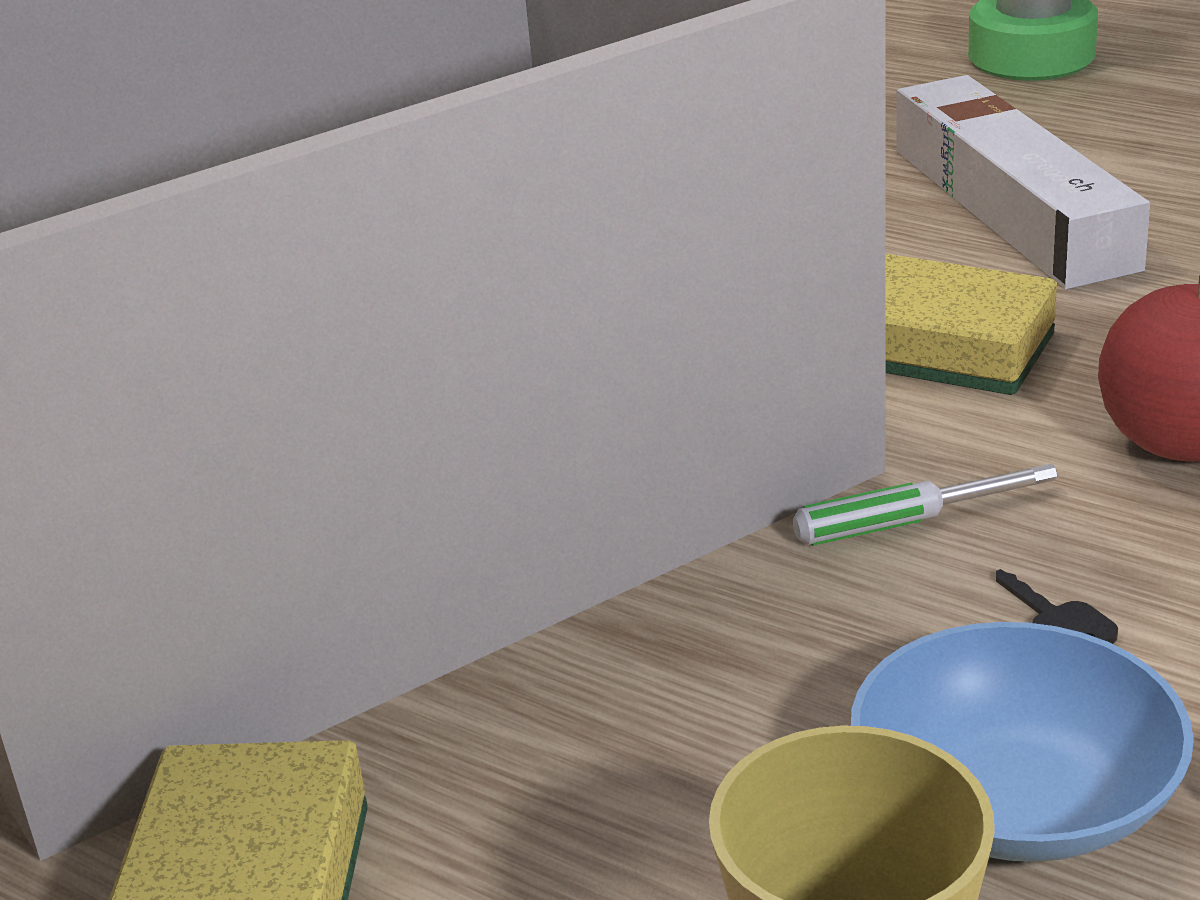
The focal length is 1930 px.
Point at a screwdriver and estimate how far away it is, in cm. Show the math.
Pixel: (900, 505)
Edges: (794, 528), (1056, 470)
Size in pixels = √((1056 − 794)² + (528 − 470)²) = 268 px
Actual size ≈ 11.5 cm
Distance = focal length × actual size ÷ size in pixels = 1930 × 11.5 ÷ 268 = 82.8 cm
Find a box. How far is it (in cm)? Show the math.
Pixel: (1023, 182)
Edges: (988, 226), (1052, 135)
Size in pixels = √((1052 − 988)² + (226 − 135)²) = 111 px
Actual size ≈ 5.9 cm
Distance = focal length × actual size ÷ size in pixels = 1930 × 5.9 ÷ 111 = 102.6 cm
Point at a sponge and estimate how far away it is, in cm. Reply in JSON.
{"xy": [965, 323], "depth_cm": 87.5}
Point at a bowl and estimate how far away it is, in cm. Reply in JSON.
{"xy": [1039, 729], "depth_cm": 67.4}
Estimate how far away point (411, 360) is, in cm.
66.5
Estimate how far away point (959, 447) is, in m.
0.84
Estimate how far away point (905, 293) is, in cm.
90.4
